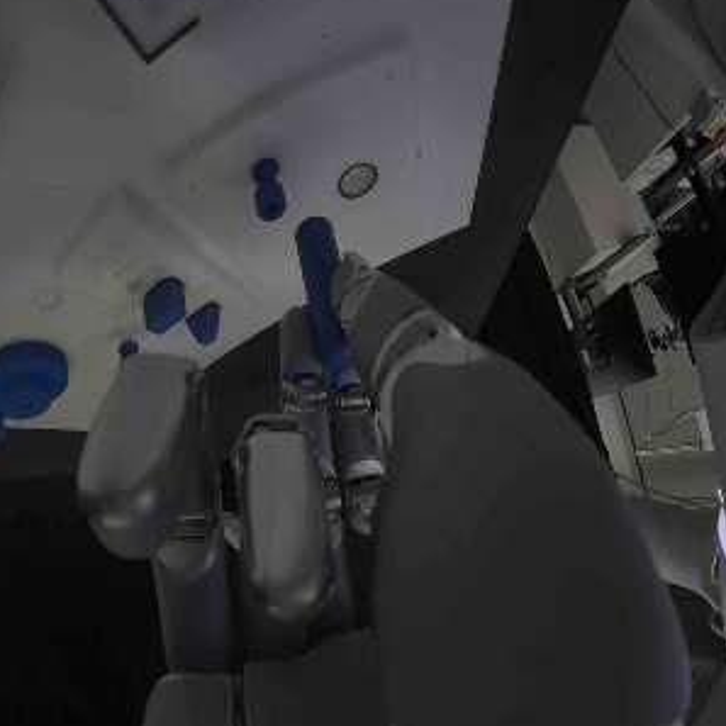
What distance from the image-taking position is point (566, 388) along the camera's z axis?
135.7 cm

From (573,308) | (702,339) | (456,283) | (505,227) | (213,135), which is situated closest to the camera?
(213,135)

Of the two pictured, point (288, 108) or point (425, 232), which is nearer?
point (288, 108)

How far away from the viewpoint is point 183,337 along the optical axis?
231mm

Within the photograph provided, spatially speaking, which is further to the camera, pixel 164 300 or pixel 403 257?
pixel 403 257

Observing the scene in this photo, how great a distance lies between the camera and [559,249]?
1295 millimetres

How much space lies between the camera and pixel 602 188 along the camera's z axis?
3.695ft

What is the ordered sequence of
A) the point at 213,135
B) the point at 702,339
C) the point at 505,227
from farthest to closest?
the point at 505,227 > the point at 702,339 > the point at 213,135

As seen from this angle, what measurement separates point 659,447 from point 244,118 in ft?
15.147

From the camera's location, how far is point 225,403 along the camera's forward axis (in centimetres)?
39.1

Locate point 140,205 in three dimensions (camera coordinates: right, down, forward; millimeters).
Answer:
(-101, -60, 129)

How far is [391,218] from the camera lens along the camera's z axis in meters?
0.220

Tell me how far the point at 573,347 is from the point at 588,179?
0.632m

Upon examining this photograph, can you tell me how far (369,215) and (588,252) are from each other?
1353 mm

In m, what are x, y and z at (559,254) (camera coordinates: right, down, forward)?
(0.868, -0.427, 1.305)

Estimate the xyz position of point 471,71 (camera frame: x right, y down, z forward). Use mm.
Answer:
(48, -119, 138)

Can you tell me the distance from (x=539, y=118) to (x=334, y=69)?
14.4cm

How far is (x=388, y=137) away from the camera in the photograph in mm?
155

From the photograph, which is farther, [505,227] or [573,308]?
[573,308]

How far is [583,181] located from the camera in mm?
1127

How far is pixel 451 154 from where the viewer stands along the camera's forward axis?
7.43 inches

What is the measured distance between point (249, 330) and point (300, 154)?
0.151 meters

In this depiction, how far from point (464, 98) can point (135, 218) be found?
0.546 ft
